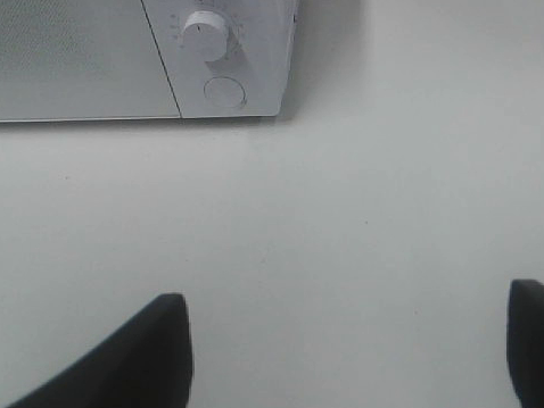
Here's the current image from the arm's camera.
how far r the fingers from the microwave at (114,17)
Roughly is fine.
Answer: 401 mm.
